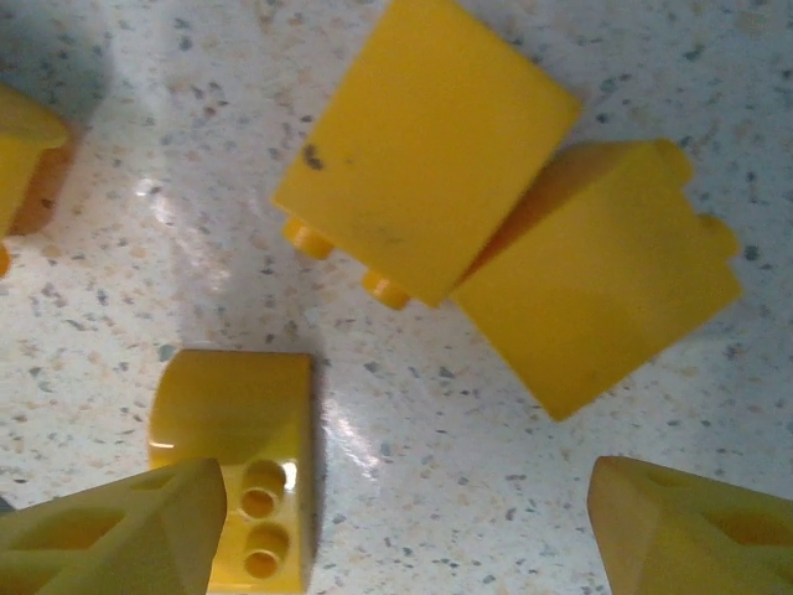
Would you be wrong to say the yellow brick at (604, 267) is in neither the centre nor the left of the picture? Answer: No.
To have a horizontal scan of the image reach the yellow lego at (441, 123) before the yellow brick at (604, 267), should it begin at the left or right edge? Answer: Left.
